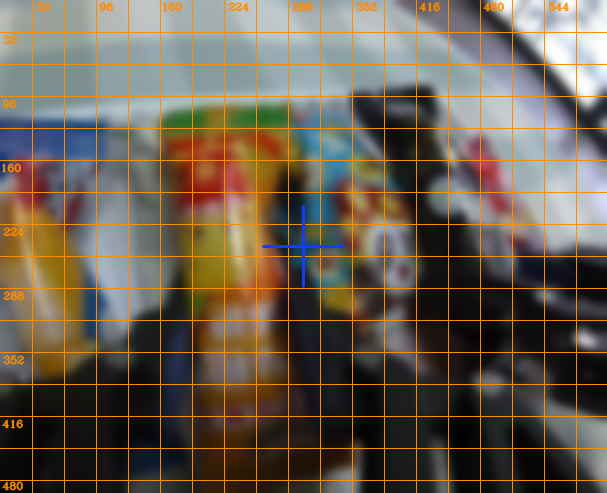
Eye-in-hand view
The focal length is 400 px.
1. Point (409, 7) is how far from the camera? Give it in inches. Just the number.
60.9
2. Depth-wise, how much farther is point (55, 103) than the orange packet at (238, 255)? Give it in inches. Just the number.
2.5
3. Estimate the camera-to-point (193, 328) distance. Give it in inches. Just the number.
4.0
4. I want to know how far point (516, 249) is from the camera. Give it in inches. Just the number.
6.2
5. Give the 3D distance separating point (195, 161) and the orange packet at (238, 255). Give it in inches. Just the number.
1.2
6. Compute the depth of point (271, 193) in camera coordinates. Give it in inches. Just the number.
4.9
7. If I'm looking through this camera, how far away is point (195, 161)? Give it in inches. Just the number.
4.4
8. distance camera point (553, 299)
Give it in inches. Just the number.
4.3
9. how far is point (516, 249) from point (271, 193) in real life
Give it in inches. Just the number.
4.3
